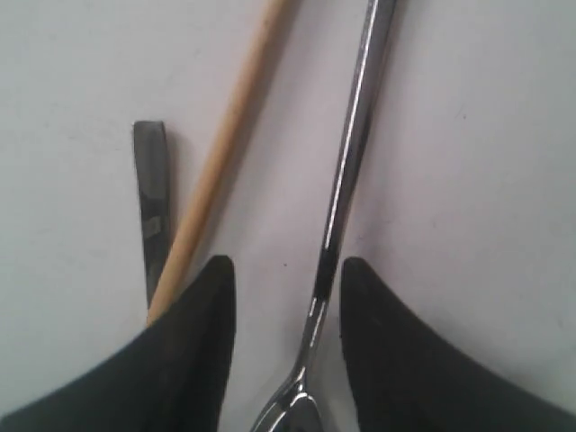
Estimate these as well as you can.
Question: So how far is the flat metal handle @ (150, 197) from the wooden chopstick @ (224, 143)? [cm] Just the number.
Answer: 2.9

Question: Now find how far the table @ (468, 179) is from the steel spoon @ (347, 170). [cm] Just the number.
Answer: 3.6

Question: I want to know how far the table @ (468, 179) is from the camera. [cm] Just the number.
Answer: 13.6

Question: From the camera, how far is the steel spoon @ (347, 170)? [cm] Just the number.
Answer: 13.8

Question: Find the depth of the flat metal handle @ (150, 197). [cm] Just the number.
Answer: 14.1

